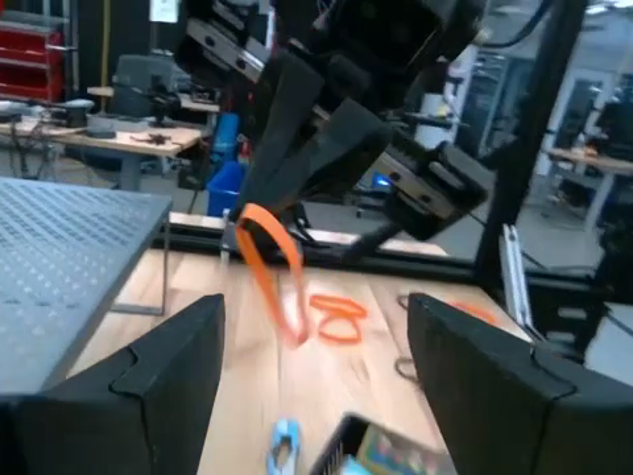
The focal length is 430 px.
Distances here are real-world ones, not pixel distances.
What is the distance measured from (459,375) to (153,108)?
8.054 ft

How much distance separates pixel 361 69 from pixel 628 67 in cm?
548.5

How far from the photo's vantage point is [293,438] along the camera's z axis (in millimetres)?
330

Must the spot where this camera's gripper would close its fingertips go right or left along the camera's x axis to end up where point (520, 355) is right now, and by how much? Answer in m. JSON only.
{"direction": "right", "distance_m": 0.033}

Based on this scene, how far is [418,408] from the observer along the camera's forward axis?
40.3 centimetres

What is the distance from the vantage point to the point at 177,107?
235.3 cm

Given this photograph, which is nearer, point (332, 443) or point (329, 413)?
point (332, 443)

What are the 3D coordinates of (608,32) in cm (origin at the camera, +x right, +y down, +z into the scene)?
(290.0, -204.7, 450.7)

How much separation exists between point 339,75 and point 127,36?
4.328m

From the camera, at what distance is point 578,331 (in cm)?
74.3

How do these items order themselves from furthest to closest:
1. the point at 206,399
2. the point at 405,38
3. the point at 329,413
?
1. the point at 329,413
2. the point at 405,38
3. the point at 206,399

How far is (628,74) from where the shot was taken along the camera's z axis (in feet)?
14.737

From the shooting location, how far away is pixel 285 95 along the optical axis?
0.198m

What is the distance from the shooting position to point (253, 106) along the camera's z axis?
22.0 centimetres

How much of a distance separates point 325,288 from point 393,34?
1.438ft

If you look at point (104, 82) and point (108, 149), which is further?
point (104, 82)

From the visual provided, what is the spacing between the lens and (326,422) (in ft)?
1.194

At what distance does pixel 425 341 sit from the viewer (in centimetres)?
9.8

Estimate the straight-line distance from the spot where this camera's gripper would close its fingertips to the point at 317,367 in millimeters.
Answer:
342

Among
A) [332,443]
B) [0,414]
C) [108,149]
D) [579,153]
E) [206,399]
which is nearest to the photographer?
[0,414]

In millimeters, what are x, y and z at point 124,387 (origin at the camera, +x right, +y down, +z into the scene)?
(-28, 22, 59)

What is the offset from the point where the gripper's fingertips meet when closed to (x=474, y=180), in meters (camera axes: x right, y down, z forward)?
(0.075, -0.048, 0.104)

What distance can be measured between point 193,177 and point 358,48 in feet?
5.856

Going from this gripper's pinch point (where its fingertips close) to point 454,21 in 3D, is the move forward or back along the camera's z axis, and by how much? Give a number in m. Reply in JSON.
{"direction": "forward", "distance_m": 0.080}

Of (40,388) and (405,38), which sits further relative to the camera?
(405,38)

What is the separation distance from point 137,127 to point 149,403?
7.122 ft

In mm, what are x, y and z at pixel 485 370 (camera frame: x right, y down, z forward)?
(29, 23, 76)
